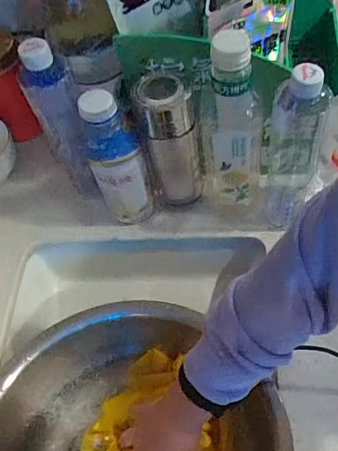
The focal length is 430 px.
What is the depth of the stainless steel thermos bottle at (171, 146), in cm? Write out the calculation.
Edges: (158, 71), (182, 205)
Actual size: about 17.6 cm
Size in the image = sqrt((182 - 158)^2 + (205 - 71)^2) = 136 px
Depth = focal length * actual size / size in the image = 430 * 17.6 / 136 = 55.6 cm
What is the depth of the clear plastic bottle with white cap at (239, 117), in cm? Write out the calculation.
Edges: (235, 29), (237, 204)
Actual size: about 21.5 cm
Size in the image = sqrt((237 - 235)^2 + (204 - 29)^2) = 175 px
Depth = focal length * actual size / size in the image = 430 * 21.5 / 175 = 52.8 cm
